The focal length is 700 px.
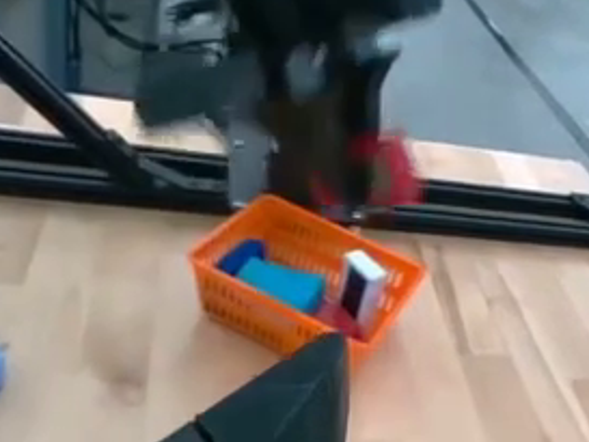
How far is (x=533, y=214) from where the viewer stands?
74.2 centimetres

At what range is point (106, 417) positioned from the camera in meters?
0.467

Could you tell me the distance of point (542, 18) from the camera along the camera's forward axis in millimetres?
4189

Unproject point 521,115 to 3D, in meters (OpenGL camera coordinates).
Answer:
(1.004, 0.472, -3.004)

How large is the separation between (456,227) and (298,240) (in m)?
0.186

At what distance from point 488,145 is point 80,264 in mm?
2361

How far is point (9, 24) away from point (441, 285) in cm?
246.2

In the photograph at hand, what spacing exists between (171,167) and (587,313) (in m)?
0.415

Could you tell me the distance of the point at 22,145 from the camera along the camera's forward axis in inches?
26.01

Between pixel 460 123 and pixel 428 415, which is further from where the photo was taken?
pixel 460 123

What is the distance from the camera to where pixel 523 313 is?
61.2 centimetres

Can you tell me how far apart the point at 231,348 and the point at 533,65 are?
341.2 cm

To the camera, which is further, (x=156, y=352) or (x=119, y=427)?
(x=156, y=352)

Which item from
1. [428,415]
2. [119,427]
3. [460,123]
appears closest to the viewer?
[119,427]

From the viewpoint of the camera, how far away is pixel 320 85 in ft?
1.072

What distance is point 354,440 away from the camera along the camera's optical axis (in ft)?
1.560

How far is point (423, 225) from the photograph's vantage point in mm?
687

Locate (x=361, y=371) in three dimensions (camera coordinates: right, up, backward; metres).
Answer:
(0.052, -0.114, -0.529)

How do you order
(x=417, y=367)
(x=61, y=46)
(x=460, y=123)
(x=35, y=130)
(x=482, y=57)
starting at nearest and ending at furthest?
1. (x=417, y=367)
2. (x=35, y=130)
3. (x=61, y=46)
4. (x=460, y=123)
5. (x=482, y=57)

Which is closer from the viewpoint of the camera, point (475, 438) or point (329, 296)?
point (475, 438)

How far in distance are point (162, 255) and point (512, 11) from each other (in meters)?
4.092

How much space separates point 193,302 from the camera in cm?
56.2

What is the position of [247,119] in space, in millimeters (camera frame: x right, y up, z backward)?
(-19, 43, -313)
